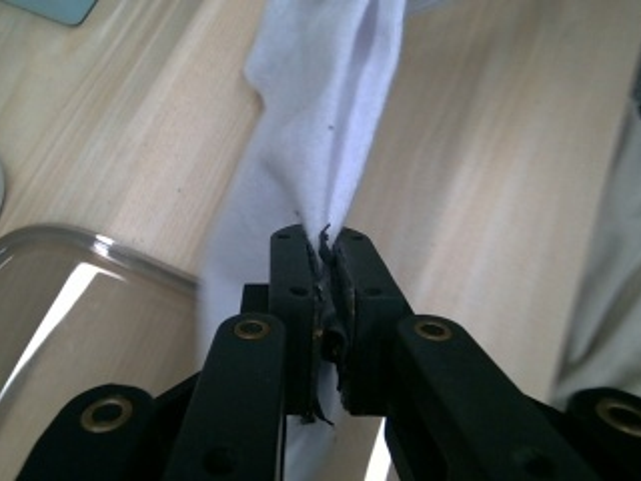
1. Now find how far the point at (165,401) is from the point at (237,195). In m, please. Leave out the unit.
0.12
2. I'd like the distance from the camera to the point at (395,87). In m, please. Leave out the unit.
0.20
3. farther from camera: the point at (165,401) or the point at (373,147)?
point at (373,147)
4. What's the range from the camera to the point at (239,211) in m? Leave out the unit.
0.17
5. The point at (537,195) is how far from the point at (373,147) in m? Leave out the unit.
0.07
